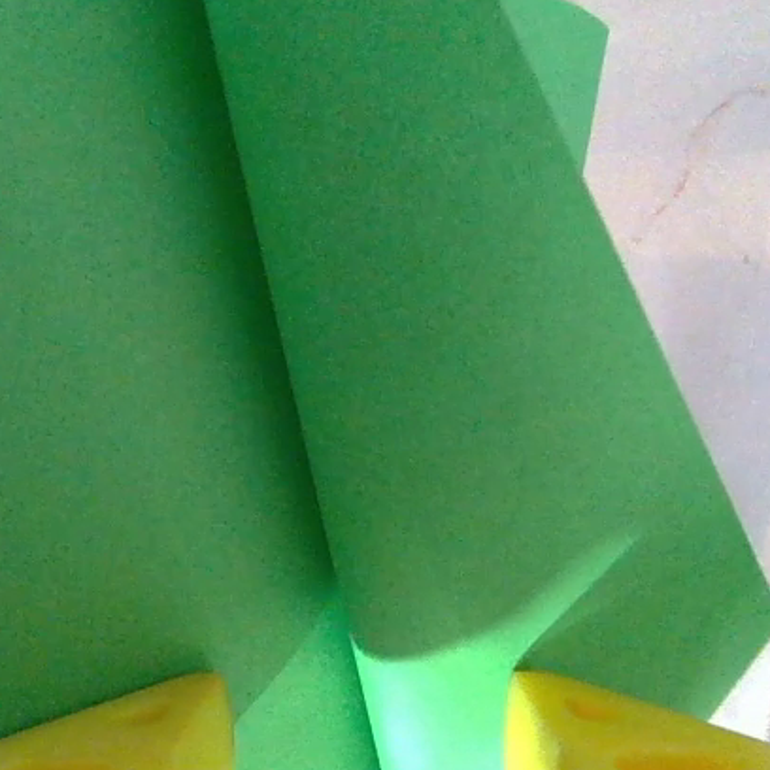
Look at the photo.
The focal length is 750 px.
To line up with the green sheet at (95,468), the gripper must shift left.
In the gripper frame, the green sheet at (95,468)'s up/down displacement from the approach line is 36mm up.
The green sheet at (95,468) sits 75mm from the camera.
